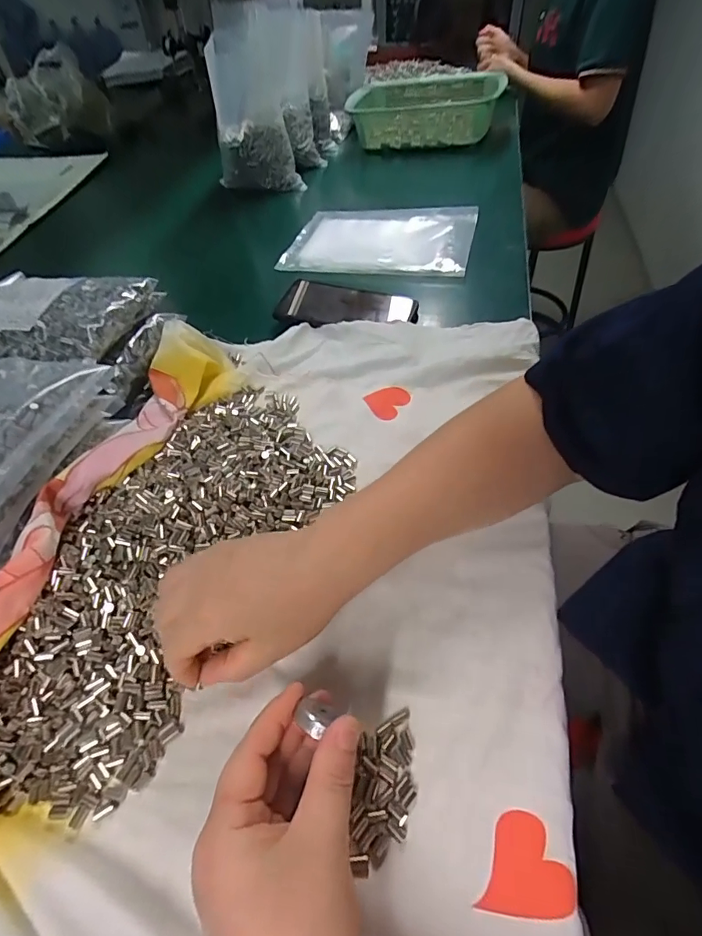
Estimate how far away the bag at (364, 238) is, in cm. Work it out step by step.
Edges: (296, 237), (472, 242)
Physical span ~ 25.4 cm
Span in pixels = sqrt((472 - 296)**2 + (242 - 237)**2) = 176 px
Focal length ~ 470 px
Distance from the camera = focal length * physical span / span in pixels = 470 * 25.4 / 176 = 67.8 cm
